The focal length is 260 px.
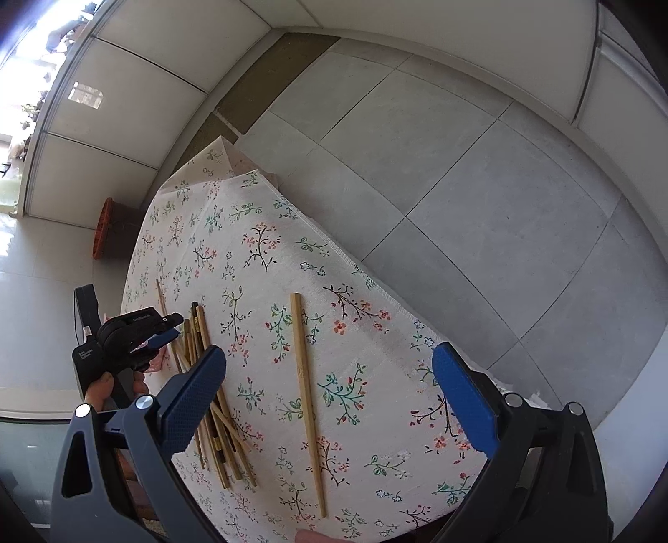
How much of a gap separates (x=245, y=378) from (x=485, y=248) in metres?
0.398

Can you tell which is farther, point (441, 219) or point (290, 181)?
point (290, 181)

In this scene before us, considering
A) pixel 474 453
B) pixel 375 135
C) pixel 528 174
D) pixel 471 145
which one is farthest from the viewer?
pixel 375 135

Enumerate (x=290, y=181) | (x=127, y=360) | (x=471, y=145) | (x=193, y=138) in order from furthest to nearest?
(x=193, y=138)
(x=290, y=181)
(x=471, y=145)
(x=127, y=360)

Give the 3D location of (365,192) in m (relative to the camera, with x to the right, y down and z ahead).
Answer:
(0.072, -0.166, 0.490)

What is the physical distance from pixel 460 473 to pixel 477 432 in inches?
4.90

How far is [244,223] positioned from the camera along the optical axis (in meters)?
0.268

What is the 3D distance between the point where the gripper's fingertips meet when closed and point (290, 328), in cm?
9.9

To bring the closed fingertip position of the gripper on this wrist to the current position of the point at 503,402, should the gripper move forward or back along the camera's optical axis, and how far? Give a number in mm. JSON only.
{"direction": "back", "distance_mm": 66}

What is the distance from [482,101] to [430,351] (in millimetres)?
519

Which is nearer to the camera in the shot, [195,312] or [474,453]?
[474,453]

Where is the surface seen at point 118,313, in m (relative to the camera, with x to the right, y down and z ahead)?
(-0.805, 0.142, 0.733)

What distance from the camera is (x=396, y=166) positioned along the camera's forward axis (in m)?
0.462

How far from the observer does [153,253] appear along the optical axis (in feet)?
1.283

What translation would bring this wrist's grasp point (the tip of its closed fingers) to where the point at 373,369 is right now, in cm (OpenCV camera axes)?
(3.2, 3.2, 5.0)

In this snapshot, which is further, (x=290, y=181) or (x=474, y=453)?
(x=290, y=181)

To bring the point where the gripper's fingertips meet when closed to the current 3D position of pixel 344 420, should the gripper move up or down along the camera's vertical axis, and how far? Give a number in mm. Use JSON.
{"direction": "down", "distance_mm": 80}

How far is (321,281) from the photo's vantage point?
218mm

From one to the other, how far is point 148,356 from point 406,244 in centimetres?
44.3

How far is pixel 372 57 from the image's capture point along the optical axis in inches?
20.29

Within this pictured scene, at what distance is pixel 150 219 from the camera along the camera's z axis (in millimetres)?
406

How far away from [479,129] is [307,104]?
461mm

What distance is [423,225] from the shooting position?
16.85 inches

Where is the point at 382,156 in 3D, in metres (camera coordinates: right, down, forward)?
(0.108, -0.244, 0.478)

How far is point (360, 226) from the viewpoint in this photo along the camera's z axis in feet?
1.606

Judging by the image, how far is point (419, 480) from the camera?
0.146 metres

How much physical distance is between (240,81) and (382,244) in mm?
983
